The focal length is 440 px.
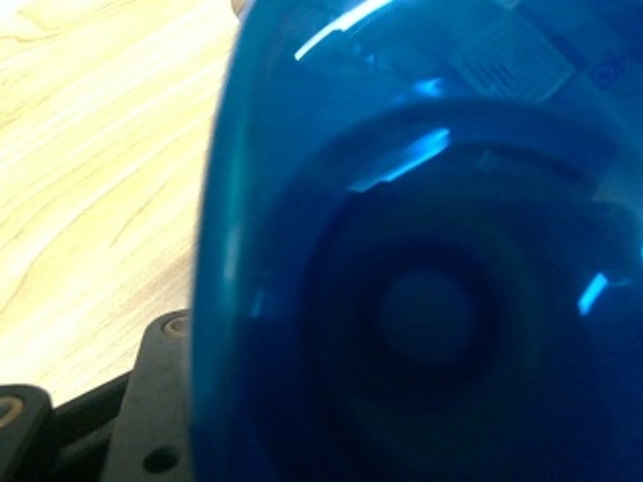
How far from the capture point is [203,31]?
0.233 m

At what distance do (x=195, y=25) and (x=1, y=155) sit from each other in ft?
0.384

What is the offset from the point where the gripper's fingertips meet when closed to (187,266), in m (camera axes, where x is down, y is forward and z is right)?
(0.004, 0.080, -0.069)

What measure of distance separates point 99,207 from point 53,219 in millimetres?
21

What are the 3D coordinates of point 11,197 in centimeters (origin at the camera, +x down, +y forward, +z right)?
(-2.0, 20.0, -14.3)

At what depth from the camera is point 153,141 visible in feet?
0.694

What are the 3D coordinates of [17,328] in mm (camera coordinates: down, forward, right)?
(37, 182, -128)

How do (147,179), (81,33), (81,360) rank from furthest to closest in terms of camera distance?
(81,33)
(147,179)
(81,360)

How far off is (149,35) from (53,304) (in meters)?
0.146

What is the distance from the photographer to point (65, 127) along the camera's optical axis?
0.213 m

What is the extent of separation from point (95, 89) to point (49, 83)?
2.4 centimetres

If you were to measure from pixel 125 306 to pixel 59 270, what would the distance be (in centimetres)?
3.5

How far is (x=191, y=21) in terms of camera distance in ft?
0.772

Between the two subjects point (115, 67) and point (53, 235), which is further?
point (115, 67)

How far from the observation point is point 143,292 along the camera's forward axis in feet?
0.619

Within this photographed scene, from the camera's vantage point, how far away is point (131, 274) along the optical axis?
0.626 ft

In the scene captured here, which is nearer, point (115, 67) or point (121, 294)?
point (121, 294)

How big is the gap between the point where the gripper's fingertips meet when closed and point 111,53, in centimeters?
19.6

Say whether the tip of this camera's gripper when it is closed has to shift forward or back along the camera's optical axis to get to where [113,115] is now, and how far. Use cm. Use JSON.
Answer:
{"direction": "forward", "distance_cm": 10.2}

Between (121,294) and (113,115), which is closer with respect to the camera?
(121,294)

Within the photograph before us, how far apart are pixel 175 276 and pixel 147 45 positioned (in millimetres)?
128

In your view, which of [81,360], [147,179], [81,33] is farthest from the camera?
[81,33]

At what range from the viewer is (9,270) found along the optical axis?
0.623ft

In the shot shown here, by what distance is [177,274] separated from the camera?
0.629ft

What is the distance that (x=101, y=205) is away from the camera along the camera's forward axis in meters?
0.200

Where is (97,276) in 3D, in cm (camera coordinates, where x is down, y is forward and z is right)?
(1.5, 19.0, -9.8)

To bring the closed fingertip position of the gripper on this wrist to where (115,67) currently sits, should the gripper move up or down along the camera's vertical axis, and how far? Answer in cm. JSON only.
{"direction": "up", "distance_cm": 9.7}
